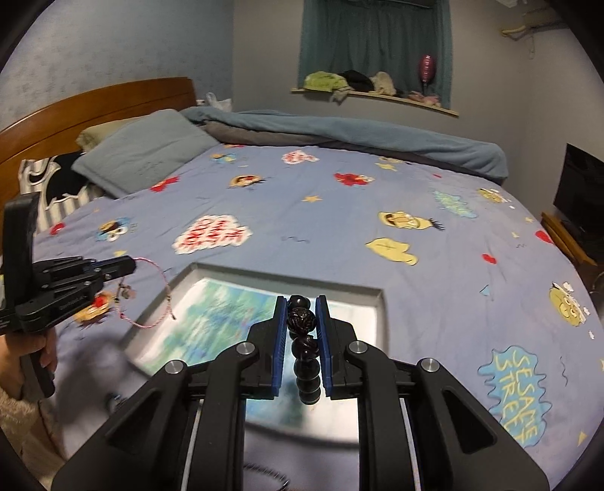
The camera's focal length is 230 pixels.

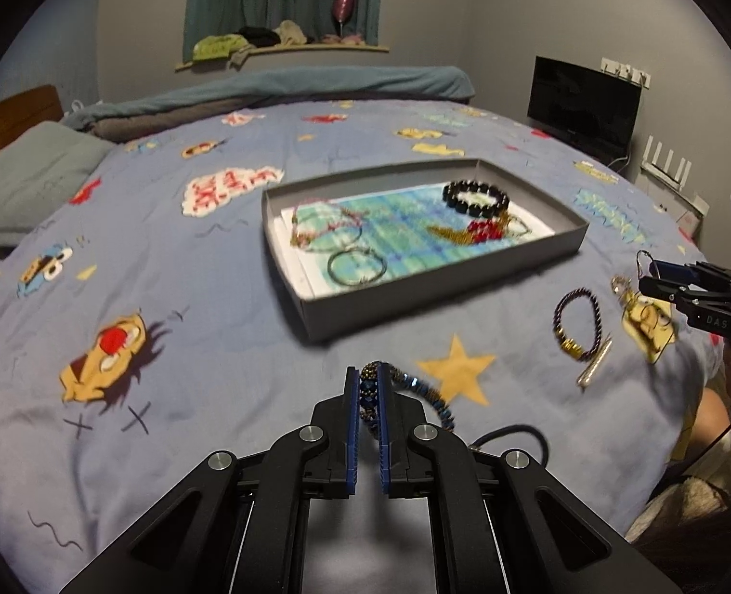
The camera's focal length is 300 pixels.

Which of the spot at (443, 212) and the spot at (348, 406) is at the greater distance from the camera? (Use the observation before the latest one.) The spot at (443, 212).
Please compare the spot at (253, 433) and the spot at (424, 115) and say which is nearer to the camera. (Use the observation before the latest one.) The spot at (253, 433).
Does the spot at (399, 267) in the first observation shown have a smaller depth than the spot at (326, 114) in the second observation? Yes.
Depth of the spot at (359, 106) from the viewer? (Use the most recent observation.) 867 mm.
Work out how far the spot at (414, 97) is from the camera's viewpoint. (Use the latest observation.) 1048 mm.
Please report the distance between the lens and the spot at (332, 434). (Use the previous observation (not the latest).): 164 mm.
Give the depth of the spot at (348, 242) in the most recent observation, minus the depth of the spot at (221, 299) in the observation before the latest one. -60 mm.
